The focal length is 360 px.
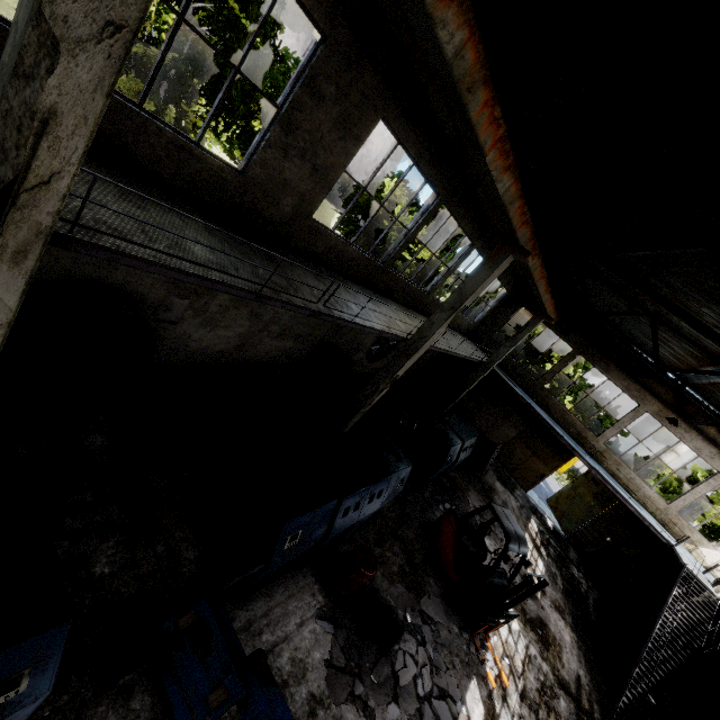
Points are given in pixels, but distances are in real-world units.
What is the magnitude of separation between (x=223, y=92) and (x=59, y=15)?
4.06 meters

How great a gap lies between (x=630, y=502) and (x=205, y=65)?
2467cm

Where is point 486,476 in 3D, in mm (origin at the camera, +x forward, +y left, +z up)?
(18625, -6548, -6024)

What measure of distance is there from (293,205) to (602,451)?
19795 millimetres

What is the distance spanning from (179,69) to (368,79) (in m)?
11.1

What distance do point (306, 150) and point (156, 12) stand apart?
11.8 metres

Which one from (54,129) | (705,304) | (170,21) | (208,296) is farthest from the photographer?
(170,21)

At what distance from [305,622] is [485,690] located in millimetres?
4994

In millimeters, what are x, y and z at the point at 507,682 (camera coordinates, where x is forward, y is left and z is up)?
(8797, -3615, -7876)

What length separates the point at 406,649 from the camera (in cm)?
726

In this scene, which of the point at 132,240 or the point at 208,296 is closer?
the point at 132,240

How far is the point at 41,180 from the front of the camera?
272cm

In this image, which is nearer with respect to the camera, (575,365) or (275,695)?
(275,695)

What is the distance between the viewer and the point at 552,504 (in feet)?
71.4

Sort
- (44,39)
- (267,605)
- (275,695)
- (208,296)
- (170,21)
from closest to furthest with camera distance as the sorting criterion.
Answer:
1. (44,39)
2. (275,695)
3. (267,605)
4. (208,296)
5. (170,21)

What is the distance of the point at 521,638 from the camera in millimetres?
10516

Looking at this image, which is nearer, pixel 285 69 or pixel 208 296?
pixel 208 296

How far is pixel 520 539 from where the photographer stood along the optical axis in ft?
32.0

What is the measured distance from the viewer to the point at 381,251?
70.0 feet

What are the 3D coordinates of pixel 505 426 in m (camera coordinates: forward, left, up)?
(21.47, -8.69, -3.99)

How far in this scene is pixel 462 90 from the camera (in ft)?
14.7

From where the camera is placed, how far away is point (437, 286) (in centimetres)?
1502

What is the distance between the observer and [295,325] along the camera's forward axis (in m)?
11.1
